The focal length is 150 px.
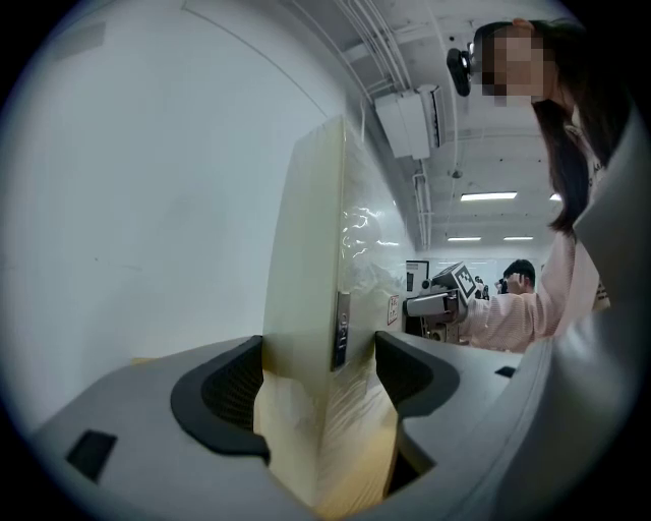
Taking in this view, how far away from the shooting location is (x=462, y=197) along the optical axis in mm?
2194

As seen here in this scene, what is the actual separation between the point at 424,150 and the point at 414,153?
0.451ft

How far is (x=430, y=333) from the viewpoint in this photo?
24.4 centimetres

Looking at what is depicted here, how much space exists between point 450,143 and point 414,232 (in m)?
2.769

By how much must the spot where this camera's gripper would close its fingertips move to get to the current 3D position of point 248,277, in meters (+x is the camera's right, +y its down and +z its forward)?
(-0.273, 0.007, 0.390)

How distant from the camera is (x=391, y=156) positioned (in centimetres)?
208.2

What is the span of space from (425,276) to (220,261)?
1143 millimetres

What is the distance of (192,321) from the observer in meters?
0.343

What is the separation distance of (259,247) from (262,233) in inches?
2.14

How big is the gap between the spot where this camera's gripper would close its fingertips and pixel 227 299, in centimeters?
46.4

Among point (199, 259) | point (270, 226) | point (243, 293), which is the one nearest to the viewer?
point (199, 259)

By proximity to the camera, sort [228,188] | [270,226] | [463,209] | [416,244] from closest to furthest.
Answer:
[228,188], [270,226], [463,209], [416,244]

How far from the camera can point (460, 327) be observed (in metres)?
0.207

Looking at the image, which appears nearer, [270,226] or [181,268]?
[181,268]

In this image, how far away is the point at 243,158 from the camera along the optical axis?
0.440m

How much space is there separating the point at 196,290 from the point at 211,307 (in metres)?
0.069

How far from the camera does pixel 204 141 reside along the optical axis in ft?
1.066

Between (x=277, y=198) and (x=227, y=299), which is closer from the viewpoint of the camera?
(x=227, y=299)

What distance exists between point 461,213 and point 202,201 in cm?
538.6

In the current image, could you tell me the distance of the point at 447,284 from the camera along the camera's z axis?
0.243 meters

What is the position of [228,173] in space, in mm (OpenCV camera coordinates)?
(-311, -280, 409)

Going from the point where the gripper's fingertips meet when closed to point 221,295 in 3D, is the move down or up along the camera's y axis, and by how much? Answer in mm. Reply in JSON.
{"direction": "down", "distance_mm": 58}

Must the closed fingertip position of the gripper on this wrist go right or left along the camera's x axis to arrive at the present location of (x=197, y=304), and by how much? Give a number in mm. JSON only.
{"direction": "left", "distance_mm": 375}

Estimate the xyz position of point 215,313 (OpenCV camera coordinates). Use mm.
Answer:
(-339, 167, 401)

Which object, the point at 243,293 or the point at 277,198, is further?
the point at 277,198

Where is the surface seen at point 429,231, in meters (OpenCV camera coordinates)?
(2.921, -0.798, 3.763)

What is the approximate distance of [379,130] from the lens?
1610mm
